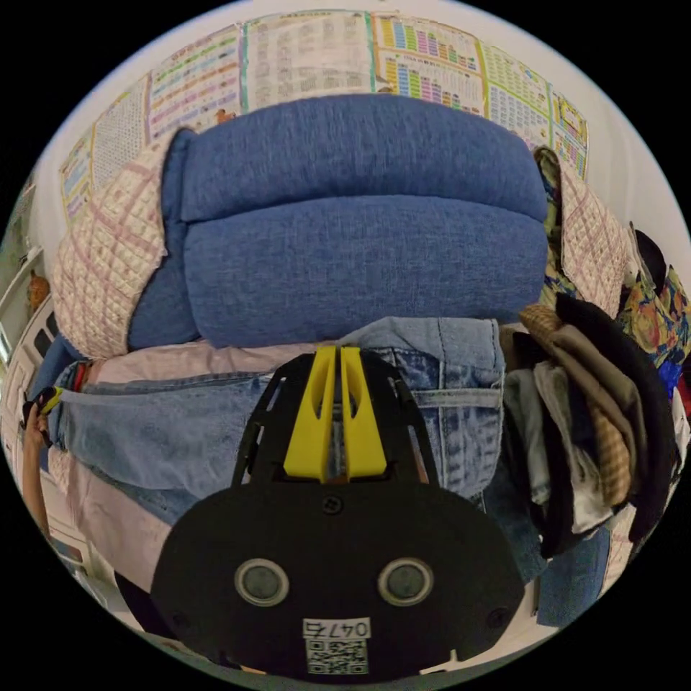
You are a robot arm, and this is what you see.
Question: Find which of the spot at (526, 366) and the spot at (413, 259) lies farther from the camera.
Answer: the spot at (413, 259)

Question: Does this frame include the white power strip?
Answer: no

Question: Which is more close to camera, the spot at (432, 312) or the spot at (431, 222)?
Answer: the spot at (431, 222)

